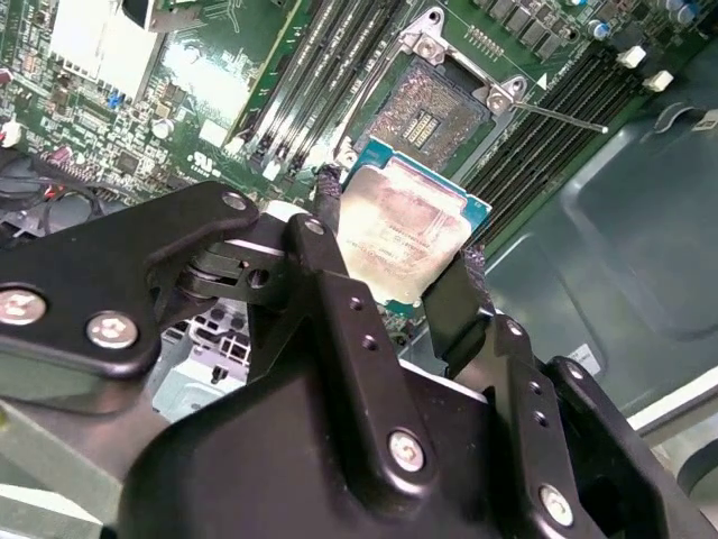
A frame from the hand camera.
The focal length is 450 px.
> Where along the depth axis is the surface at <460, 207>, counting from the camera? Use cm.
14.0cm
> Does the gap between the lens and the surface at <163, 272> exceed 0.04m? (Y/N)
Y
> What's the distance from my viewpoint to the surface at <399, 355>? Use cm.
33.6cm
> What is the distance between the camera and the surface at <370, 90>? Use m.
0.234m
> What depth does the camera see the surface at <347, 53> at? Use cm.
22.3cm
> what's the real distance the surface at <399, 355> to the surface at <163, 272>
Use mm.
272mm
